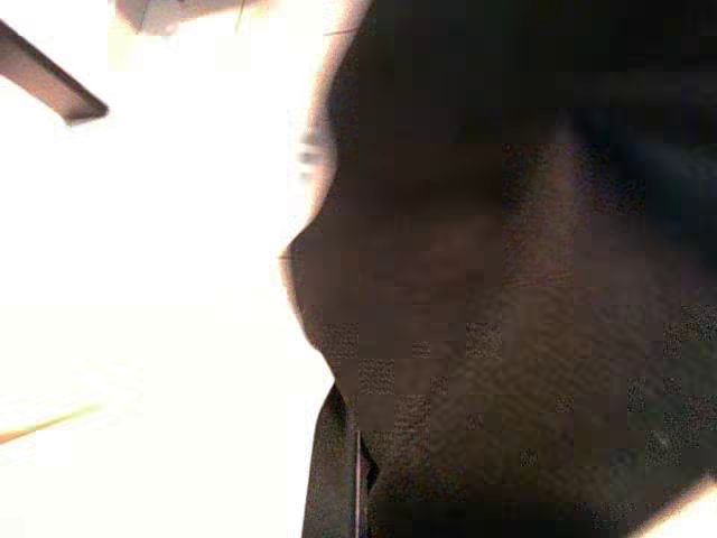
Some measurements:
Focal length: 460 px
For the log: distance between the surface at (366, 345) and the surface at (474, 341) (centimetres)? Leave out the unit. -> 2.0
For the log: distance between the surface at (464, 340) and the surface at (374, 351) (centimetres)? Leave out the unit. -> 1.6
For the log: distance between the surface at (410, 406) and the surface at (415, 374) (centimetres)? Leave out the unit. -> 0.5
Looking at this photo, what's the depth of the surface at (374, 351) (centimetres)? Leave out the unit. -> 7.7
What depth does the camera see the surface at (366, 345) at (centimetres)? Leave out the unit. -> 7.9
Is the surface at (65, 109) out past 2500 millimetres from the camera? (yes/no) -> No
